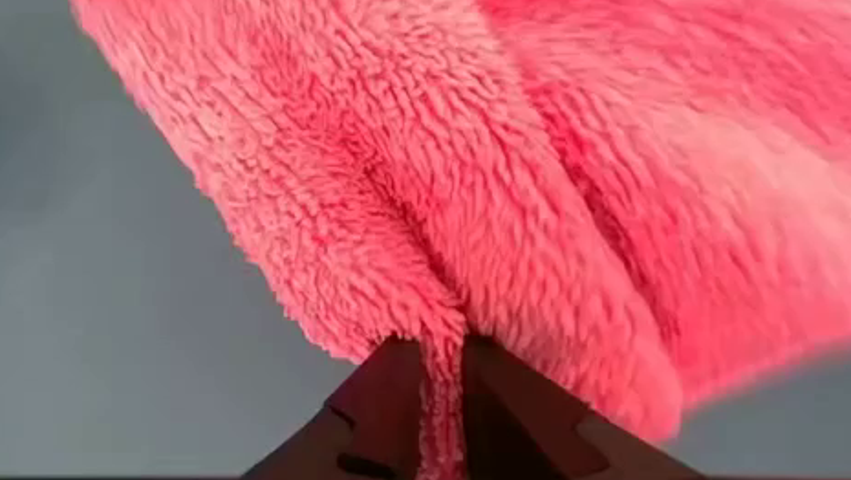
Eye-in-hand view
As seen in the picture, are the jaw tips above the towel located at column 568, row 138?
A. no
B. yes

A

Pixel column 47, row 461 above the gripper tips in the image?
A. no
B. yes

A

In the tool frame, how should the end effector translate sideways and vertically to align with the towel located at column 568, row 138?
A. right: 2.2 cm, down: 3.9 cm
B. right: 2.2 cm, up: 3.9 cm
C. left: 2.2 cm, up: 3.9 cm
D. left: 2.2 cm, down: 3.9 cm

B

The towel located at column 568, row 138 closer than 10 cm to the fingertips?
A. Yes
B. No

A

